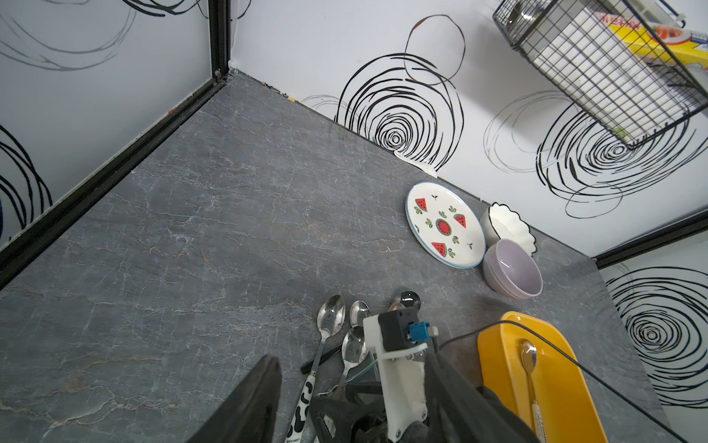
Pixel [641, 24] is at a depth of 30 cm.
The segment joining pixel [229, 213] and pixel [557, 90] has a length of 67 cm.
Pixel [315, 98] sits 61 cm from the camera.
Along the camera's viewing axis, pixel [75, 272] is 27 cm out.
As the crow flies, pixel [75, 272] to pixel [641, 24] is 71 cm.
As for pixel [83, 131] and pixel [460, 243], the farther away is pixel [460, 243].
